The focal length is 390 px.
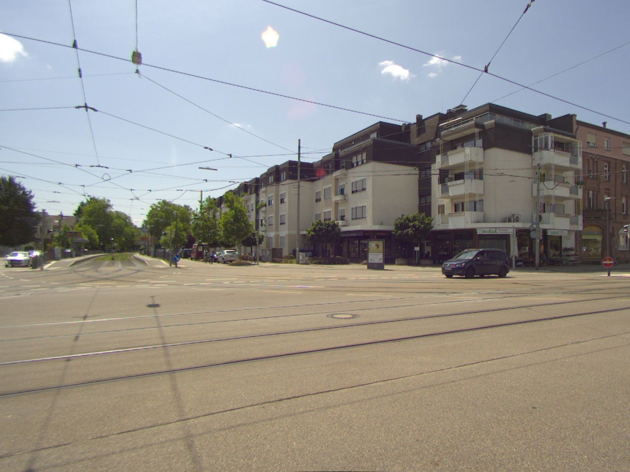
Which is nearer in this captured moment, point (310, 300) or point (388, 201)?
point (310, 300)

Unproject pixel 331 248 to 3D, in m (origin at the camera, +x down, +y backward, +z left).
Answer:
(1.41, -45.40, -2.01)

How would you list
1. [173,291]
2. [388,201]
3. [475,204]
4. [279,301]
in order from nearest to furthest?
1. [279,301]
2. [173,291]
3. [475,204]
4. [388,201]

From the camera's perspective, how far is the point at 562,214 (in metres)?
34.7

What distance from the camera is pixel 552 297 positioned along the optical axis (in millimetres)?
11328

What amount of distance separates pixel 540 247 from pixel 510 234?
8.32 metres

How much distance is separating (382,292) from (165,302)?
6.33 m

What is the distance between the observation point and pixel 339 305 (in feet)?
31.0

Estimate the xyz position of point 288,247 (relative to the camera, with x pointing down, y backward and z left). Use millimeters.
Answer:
(1372, -50174, 3350)

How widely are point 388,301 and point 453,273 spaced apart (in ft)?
43.4

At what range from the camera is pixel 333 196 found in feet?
147

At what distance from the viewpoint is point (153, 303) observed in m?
9.57

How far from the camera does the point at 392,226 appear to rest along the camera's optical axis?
36.3 meters

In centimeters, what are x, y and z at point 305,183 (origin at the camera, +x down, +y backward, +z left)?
(-671, -5139, 121)

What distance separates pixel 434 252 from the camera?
3860 centimetres

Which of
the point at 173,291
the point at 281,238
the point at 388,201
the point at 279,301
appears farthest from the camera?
the point at 281,238

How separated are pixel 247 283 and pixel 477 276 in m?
12.0

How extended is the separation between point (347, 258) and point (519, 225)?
54.3 ft

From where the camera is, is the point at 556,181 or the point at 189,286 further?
the point at 556,181

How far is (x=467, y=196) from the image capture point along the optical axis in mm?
35408

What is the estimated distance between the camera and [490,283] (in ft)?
50.7

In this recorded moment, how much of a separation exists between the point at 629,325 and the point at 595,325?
817mm

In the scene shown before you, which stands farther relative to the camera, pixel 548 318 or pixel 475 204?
pixel 475 204
